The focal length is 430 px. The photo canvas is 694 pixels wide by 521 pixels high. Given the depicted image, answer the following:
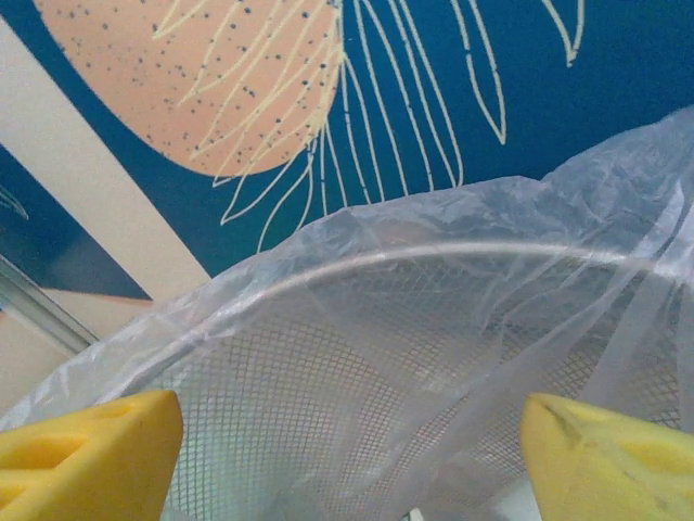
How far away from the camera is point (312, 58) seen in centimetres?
18.3

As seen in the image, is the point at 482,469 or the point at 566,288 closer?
the point at 566,288

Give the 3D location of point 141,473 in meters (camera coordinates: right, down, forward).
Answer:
(-0.037, 0.039, 0.078)

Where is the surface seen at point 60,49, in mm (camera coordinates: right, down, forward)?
(-159, -118, 236)

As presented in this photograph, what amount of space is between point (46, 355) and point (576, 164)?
28.96 inches

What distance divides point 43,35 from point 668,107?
0.30 meters

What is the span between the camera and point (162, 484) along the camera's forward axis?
87 mm

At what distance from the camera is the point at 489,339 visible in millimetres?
151

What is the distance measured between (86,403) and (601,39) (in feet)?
0.67

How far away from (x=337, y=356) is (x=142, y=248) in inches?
11.06

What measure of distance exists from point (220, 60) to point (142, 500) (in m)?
0.19

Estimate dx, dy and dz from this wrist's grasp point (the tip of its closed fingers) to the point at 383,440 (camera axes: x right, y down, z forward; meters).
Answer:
(0.017, 0.053, 0.111)

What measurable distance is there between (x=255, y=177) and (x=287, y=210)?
0.091 feet

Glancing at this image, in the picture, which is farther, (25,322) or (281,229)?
(25,322)

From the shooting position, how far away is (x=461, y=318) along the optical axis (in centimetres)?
14.9

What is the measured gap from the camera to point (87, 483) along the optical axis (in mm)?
62

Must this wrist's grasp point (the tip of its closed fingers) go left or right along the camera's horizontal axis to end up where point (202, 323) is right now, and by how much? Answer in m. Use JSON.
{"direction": "left", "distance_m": 0.050}

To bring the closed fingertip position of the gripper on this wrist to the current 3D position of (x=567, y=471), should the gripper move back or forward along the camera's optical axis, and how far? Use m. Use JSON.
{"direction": "back", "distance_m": 0.018}

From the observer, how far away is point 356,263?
0.14 metres

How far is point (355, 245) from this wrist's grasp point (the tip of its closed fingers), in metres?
0.06

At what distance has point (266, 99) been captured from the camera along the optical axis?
0.683ft

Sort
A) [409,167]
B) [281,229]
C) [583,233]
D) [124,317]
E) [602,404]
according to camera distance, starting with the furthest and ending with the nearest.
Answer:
[124,317] → [281,229] → [409,167] → [602,404] → [583,233]

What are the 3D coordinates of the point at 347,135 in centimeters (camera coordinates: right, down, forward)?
(0.1, -6.1, 20.6)

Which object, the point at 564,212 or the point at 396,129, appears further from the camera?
the point at 396,129

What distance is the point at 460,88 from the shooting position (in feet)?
0.55

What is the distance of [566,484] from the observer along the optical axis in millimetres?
76

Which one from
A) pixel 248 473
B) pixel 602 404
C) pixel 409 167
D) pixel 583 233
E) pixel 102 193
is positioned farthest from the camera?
pixel 102 193
